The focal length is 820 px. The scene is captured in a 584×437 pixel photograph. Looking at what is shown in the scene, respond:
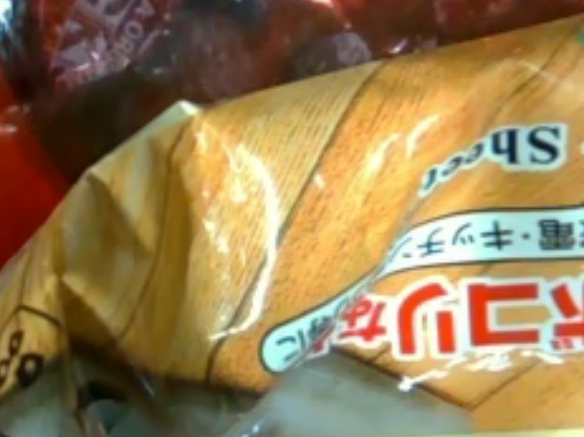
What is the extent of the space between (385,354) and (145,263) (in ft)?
0.08

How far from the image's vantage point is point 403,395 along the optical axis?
8.3 cm

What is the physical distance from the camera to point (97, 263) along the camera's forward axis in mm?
75

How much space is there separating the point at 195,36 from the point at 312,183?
0.02 m

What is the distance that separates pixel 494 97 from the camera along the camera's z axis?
7.8 centimetres

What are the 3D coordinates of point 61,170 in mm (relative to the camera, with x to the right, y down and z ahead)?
(-23, -5, 81)

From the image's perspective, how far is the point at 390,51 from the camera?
3.39 inches

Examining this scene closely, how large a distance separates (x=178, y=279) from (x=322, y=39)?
0.090 ft

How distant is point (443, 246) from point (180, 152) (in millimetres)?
26

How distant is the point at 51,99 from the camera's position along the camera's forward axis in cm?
7.9

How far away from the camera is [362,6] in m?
0.08

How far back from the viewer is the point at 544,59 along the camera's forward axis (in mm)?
79

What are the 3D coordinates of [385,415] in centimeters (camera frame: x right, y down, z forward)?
(0.9, 1.9, 8.3)

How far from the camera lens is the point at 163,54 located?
80 millimetres

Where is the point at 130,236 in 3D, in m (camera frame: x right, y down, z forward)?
(-0.015, 0.002, 0.076)

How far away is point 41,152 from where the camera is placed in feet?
0.26

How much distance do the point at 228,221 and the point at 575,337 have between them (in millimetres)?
34

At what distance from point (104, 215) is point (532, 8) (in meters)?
0.05
